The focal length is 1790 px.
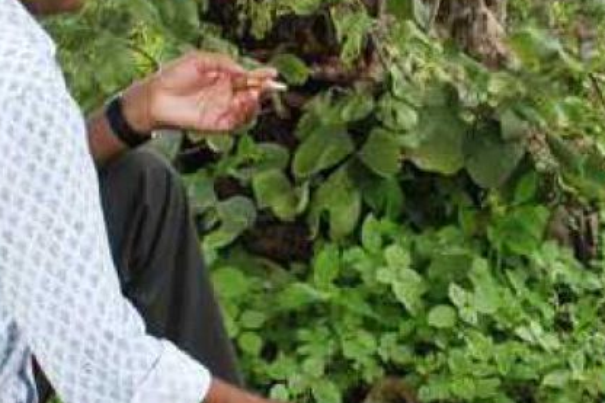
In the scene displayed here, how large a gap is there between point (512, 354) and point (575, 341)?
0.85 feet

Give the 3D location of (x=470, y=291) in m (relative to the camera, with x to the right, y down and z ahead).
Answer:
(0.42, 0.22, 4.41)

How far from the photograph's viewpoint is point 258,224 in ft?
15.4

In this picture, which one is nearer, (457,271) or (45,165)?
(45,165)

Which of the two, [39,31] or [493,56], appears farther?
[493,56]

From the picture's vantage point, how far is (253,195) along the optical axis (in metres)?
4.68

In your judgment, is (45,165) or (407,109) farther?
(407,109)

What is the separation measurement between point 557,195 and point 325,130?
0.67 meters

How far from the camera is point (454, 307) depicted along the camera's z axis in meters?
4.33

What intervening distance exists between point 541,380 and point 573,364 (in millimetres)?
85

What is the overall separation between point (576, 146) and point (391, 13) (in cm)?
64

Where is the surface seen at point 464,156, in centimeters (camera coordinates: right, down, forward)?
(41, -11, 451)

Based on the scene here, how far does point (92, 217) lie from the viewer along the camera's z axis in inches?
108

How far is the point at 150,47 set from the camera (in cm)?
448

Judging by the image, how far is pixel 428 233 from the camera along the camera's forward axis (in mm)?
4563

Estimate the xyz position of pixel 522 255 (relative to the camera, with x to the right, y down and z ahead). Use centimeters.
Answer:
(57, 14, 458)

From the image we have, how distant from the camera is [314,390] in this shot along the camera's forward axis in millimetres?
4148

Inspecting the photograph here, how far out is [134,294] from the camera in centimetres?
340

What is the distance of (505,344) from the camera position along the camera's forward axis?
14.0 feet

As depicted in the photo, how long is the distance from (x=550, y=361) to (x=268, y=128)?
1.05 metres

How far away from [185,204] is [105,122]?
0.71 ft
